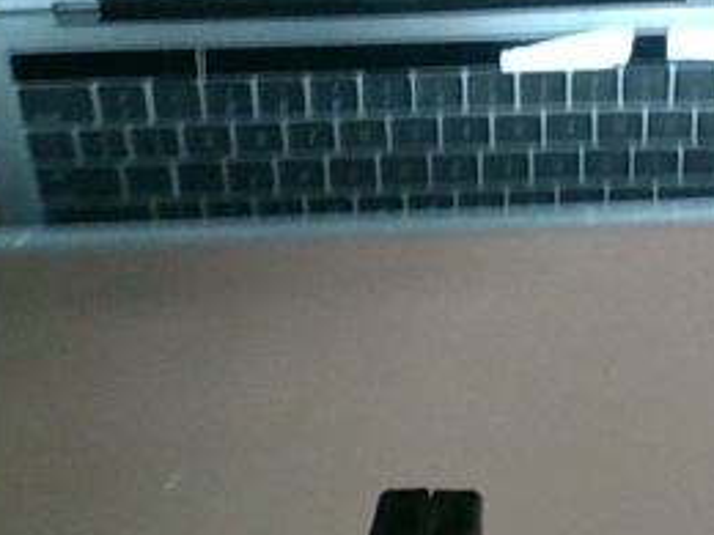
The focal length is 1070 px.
<question>Tell me the distance from the viewpoint to the spot at pixel x=646, y=292.
1: 72.4 cm
2: 41.7 cm</question>
<answer>2</answer>
<question>What's the z-distance of the spot at pixel x=520, y=155 from the camera?
1: 104.4 cm
2: 51.0 cm
3: 12.2 cm
4: 24.9 cm</question>
<answer>4</answer>
<question>Could you estimate how far the spot at pixel x=319, y=347 is from the camera?
1: 92.8 cm
2: 20.6 cm
3: 43.7 cm
4: 9.7 cm</question>
<answer>3</answer>
<question>How far does the spot at pixel x=314, y=325 sit from the spot at pixel x=319, y=347?</question>
<answer>1.0 cm.</answer>
<question>The spot at pixel x=394, y=448 — depth?
1: 45.6 cm
2: 25.0 cm</question>
<answer>1</answer>
<question>What's the depth to the spot at pixel x=314, y=325?
1: 75.2 cm
2: 14.4 cm
3: 24.9 cm
4: 43.3 cm</question>
<answer>4</answer>
<question>Would you say the spot at pixel x=616, y=157 sits under 35 cm away from the camera?
1: No
2: Yes</question>
<answer>2</answer>
